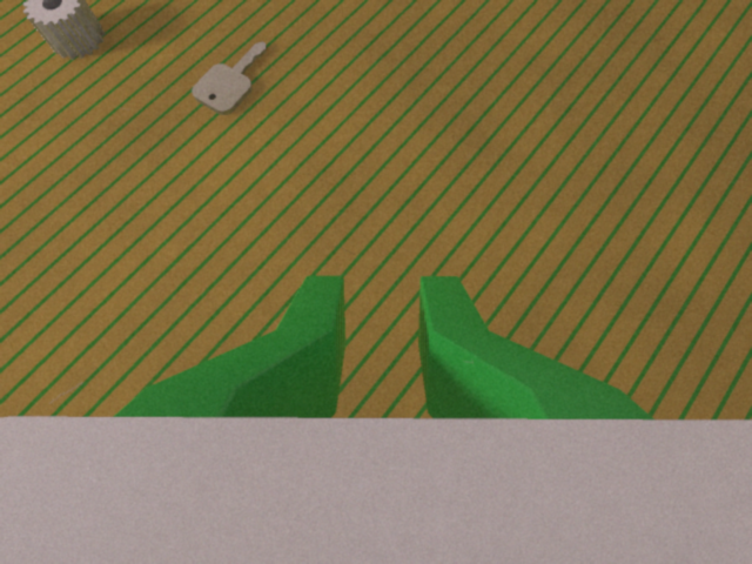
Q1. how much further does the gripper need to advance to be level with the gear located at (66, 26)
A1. approximately 15.7 cm

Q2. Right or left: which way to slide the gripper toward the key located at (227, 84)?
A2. left

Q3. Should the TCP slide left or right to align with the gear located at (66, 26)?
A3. left

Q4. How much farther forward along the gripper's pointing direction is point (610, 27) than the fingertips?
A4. approximately 18.7 cm

